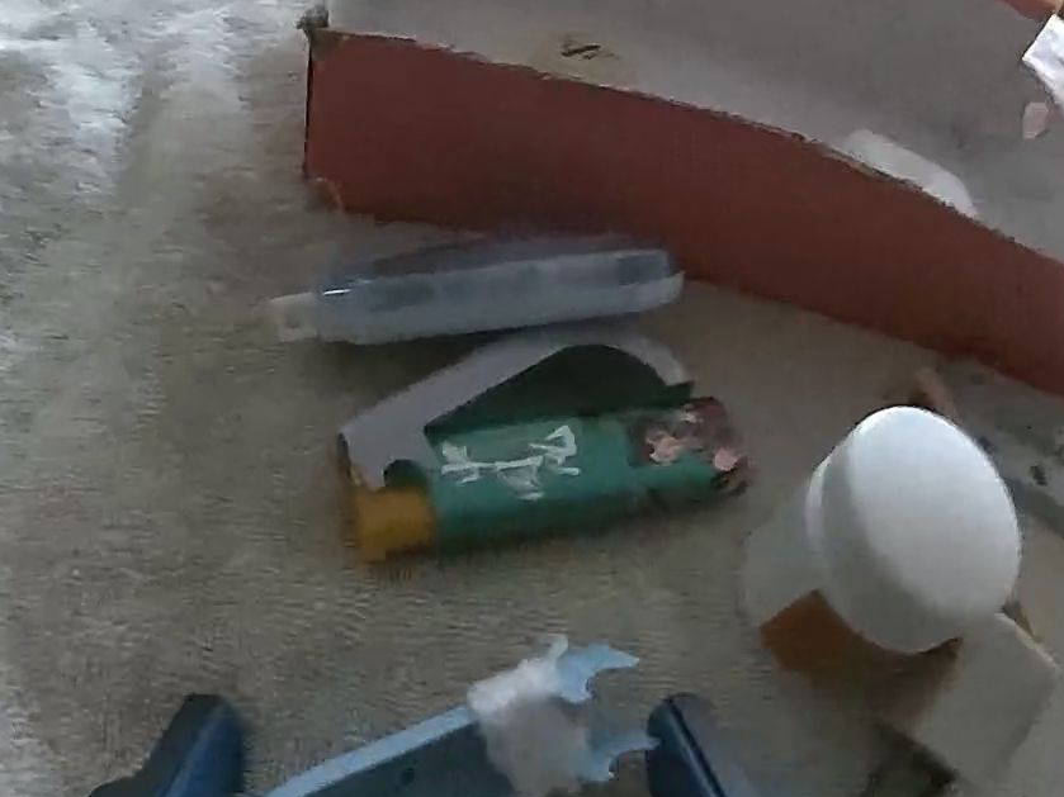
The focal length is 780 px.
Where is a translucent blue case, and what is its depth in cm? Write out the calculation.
Location: (486, 290)
Edges: (272, 308), (677, 266)
Span in pixels = √((677 − 272)² + (308 − 266)²) = 407 px
True span ≈ 8.1 cm
Distance from the camera = focal length × true span / span in pixels = 780 × 8.1 / 407 = 15.5 cm
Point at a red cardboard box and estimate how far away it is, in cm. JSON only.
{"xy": [701, 189], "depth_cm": 15.8}
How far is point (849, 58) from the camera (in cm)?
26.3
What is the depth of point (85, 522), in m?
0.129
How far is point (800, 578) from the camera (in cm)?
12.8
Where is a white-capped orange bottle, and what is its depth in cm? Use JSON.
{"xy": [904, 531], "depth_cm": 10.9}
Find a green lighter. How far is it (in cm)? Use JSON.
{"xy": [549, 480], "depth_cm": 13.8}
